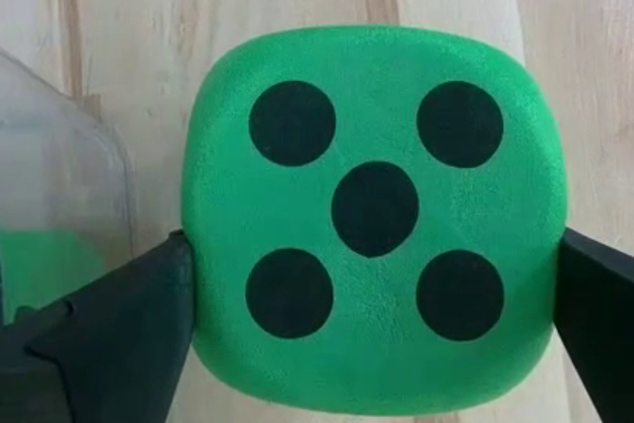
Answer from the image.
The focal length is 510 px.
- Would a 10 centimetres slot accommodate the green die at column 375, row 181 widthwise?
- Yes
